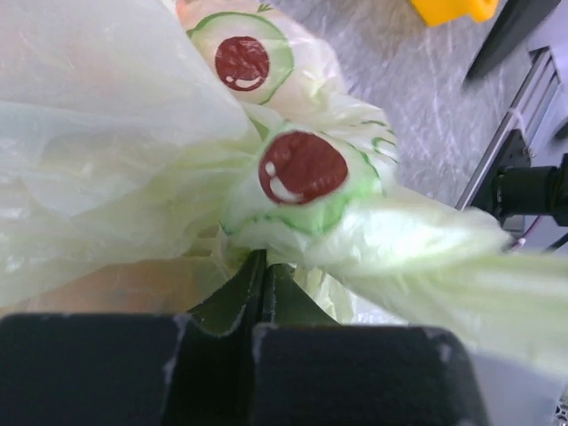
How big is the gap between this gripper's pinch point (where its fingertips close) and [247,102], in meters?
0.070

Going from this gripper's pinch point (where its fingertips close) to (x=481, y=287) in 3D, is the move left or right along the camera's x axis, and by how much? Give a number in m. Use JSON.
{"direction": "right", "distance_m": 0.076}

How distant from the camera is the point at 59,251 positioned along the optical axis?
0.569 ft

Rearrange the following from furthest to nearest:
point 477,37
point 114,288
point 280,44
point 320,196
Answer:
point 477,37, point 114,288, point 280,44, point 320,196

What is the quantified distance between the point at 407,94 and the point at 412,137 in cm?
4.4

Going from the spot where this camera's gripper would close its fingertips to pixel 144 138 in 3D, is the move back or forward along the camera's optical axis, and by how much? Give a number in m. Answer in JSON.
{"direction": "forward", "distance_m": 0.021}

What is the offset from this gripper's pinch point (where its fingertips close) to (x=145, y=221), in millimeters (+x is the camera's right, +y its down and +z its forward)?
(-64, -15, 27)

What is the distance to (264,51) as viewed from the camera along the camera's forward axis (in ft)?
0.501

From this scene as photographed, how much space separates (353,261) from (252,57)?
3.88 inches

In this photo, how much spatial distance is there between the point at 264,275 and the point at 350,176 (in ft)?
0.144

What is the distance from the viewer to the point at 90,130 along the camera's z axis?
0.171 m

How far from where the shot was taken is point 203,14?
0.154m

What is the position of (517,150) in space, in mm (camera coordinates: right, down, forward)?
(336, -93, 491)

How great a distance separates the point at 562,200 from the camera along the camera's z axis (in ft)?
1.264

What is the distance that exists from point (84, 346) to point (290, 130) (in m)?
0.100

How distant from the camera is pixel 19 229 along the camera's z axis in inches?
6.38

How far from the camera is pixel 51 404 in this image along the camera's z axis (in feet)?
0.095

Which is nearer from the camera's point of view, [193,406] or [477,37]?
[193,406]

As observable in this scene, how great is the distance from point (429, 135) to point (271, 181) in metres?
0.325

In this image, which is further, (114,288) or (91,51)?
(114,288)

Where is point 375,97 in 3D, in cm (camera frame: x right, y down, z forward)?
(8.9, -11.3, 33.1)

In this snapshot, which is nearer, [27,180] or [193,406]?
[193,406]

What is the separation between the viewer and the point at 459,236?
0.126 metres

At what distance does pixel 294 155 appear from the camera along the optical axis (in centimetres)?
11.7

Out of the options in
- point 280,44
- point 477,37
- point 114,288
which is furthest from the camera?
point 477,37

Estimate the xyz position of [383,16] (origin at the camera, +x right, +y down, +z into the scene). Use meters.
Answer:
(0.099, -0.194, 0.335)

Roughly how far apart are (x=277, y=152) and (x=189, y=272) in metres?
0.108
